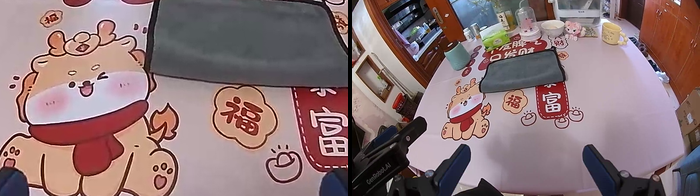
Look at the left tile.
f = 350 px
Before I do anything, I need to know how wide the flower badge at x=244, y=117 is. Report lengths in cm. 8.5 centimetres, roughly.
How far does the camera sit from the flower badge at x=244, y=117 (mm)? Looks like 415 millimetres.
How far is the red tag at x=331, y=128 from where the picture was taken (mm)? Estimated at 405 millimetres.
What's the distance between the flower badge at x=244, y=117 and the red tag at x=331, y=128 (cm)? 11.7 centimetres
